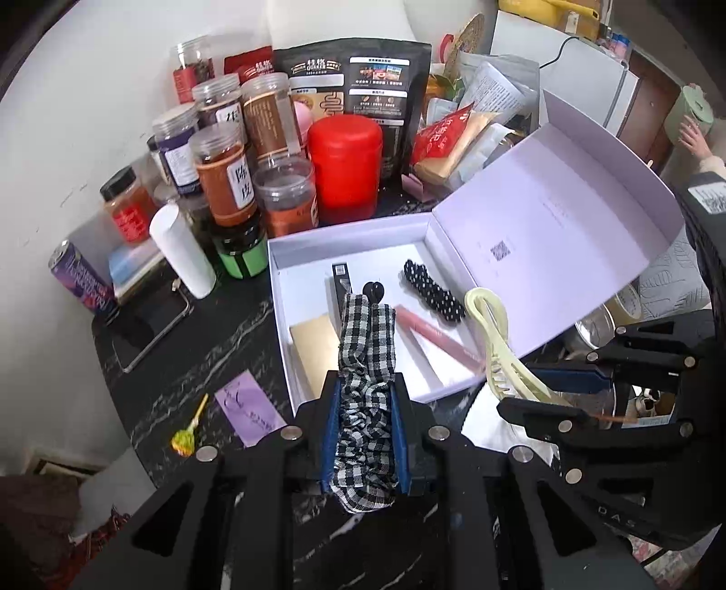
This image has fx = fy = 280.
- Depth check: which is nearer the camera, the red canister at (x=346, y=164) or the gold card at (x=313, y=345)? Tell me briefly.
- Pretty sure it's the gold card.
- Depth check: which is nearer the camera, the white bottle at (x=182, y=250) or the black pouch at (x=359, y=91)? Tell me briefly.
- Pretty sure it's the white bottle.
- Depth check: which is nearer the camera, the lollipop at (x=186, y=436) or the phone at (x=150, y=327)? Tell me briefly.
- Pretty sure it's the lollipop.
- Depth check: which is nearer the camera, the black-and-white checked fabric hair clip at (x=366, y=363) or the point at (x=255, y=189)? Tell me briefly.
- Pretty sure it's the black-and-white checked fabric hair clip at (x=366, y=363).
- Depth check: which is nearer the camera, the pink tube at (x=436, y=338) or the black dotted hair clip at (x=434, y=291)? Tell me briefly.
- Pretty sure it's the pink tube.
